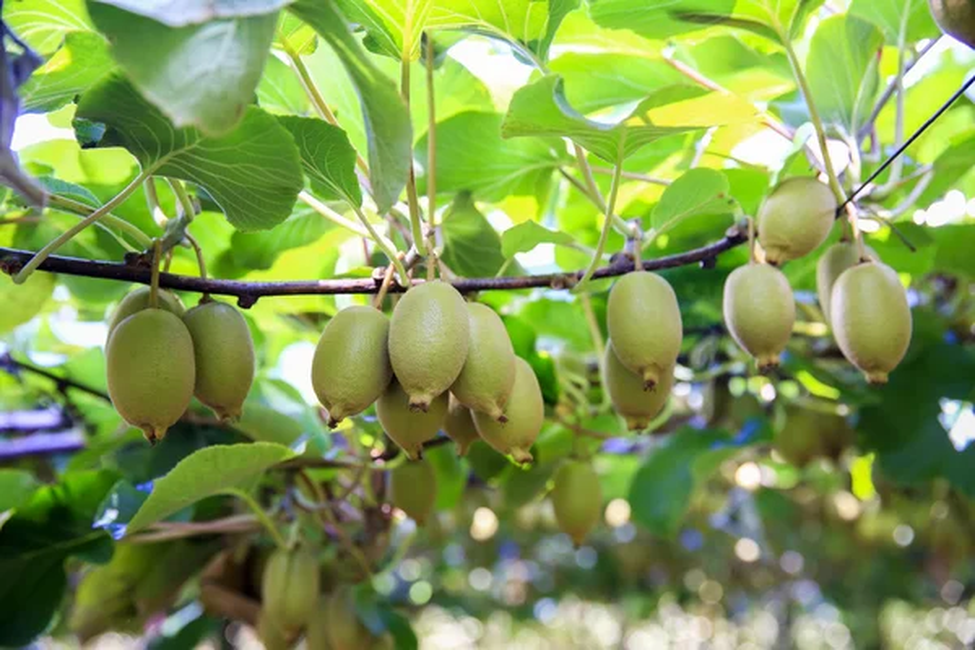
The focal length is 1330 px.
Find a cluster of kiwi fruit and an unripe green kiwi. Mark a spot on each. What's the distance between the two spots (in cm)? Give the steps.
Cluster of kiwi fruit: at (429, 372), depth: about 62.6 cm
Unripe green kiwi: at (151, 371), depth: about 63.2 cm
Offset in the image plane: about 13.2 cm
Depth offset = 63.2 - 62.6 = 0.6 cm
Straight-line distance = sqrt(offset in the image plane^2 + depth offset^2) = sqrt(13.2^2 + 0.6^2) = 13.2 cm
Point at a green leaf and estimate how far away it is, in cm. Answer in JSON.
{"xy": [624, 134], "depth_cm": 67.8}
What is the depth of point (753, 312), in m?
0.71
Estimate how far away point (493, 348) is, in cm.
65.3
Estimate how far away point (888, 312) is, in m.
0.70
